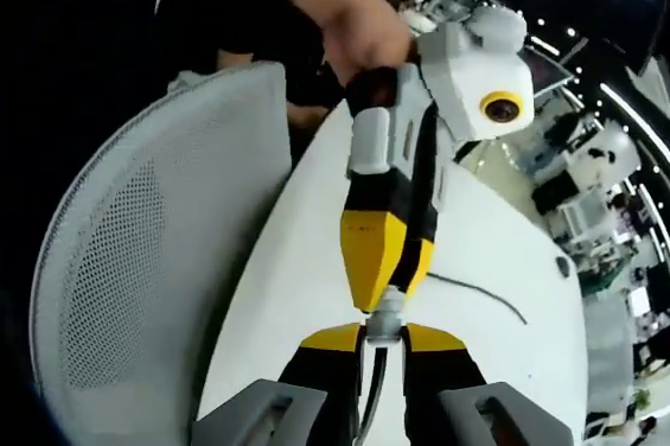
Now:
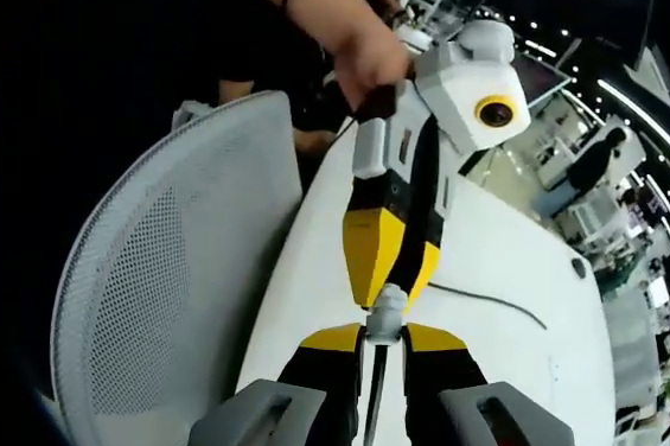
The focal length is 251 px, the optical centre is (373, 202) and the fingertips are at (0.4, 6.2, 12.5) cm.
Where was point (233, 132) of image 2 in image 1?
[223, 101]
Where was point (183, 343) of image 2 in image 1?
[157, 315]
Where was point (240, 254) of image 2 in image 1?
[220, 226]
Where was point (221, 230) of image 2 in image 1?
[204, 201]
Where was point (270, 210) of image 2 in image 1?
[257, 182]
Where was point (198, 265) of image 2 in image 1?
[176, 236]
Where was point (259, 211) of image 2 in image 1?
[245, 184]
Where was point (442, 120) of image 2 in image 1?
[443, 109]
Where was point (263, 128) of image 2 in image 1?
[256, 99]
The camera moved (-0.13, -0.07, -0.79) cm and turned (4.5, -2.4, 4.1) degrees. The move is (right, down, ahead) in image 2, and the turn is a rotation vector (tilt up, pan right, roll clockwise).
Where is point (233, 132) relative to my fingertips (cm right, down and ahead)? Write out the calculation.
In image 1: (223, 101)
Lens distortion: too large to triangulate
Estimated depth: about 20.7 cm
Right of the camera: about -13.5 cm
Down from the camera: about -6.7 cm
Offset = (right, down, depth) - fingertips = (-13.5, -6.7, 20.7) - (0.4, 6.2, 12.5) = (-13.9, -12.9, 8.2) cm
Would closing now pinch that exact spot? no
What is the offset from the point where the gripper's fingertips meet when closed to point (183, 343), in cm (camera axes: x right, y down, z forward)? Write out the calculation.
In image 1: (157, 315)
Lens distortion: too large to triangulate
Estimated depth: about 16.1 cm
Right of the camera: about -18.5 cm
Down from the camera: about 13.6 cm
Offset = (right, down, depth) - fingertips = (-18.5, 13.6, 16.1) - (0.4, 6.2, 12.5) = (-18.9, 7.4, 3.6) cm
Would closing now pinch that exact spot? no
